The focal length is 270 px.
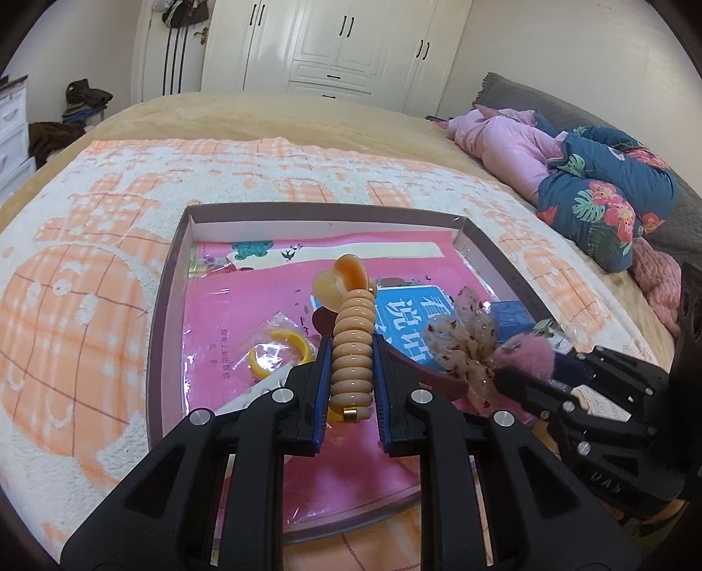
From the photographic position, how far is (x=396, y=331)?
0.635 ft

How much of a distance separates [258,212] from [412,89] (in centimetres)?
280.7

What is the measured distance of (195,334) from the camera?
153 mm

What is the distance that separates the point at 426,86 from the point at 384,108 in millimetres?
532

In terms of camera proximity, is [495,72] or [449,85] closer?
[495,72]

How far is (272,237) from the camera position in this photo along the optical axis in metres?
0.23

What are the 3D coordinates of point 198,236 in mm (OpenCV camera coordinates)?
(-132, -37, 206)

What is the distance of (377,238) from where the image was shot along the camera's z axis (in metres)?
0.27

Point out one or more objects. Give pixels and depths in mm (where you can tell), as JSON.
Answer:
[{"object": "clear bag", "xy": [276, 351]}, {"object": "shallow box", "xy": [169, 281], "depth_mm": 142}, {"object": "speckled sheer bow", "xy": [464, 338], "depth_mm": 166}, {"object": "peach spiral hair clip", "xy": [353, 346], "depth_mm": 107}]

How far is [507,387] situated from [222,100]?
3.899 ft

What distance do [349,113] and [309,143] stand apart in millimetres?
606

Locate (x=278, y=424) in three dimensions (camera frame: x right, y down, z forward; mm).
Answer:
(-21, 43, 70)

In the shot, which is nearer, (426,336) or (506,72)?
(426,336)

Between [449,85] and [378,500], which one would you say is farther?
[449,85]

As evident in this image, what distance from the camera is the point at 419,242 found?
0.964 ft

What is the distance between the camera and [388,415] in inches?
2.87

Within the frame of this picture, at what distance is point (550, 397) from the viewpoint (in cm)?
10.1

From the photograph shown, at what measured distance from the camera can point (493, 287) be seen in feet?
0.88
